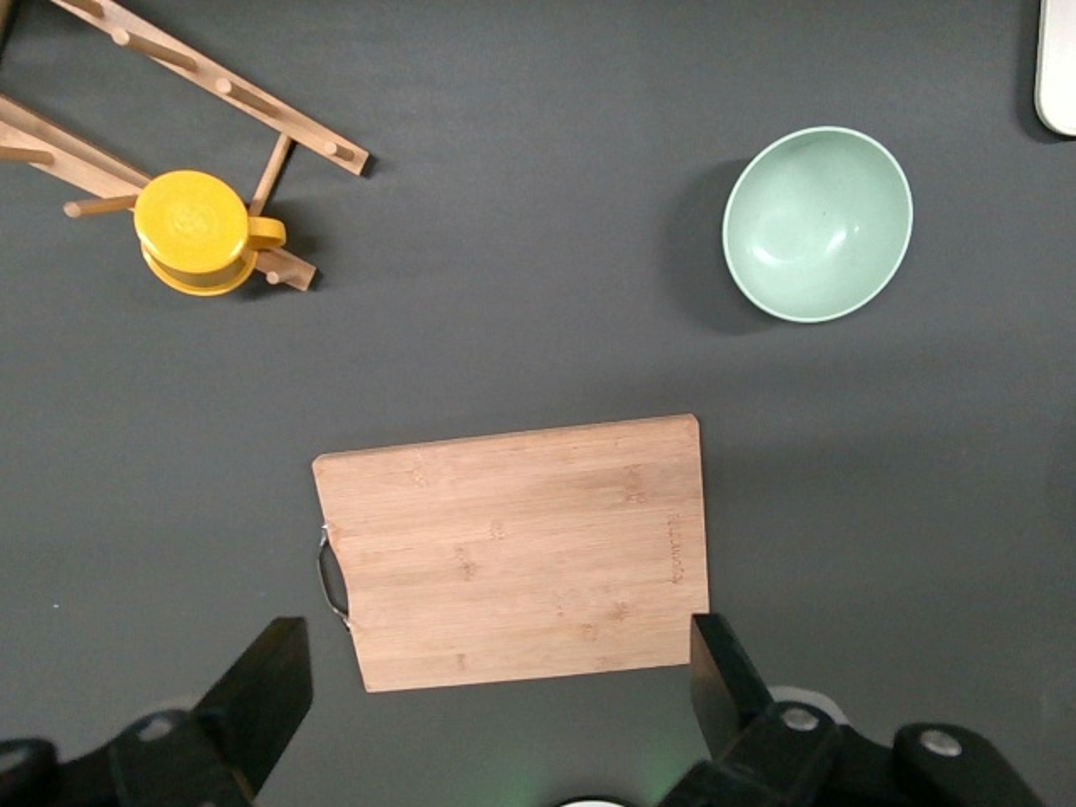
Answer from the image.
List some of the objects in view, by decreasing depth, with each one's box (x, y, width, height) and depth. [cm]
- wooden cutting board: [313, 415, 396, 276]; 57.7 cm
- light green bowl: [723, 128, 190, 195]; 50.2 cm
- wooden mug rack: [0, 0, 370, 291]; 44.6 cm
- yellow mug: [134, 170, 152, 126]; 42.1 cm

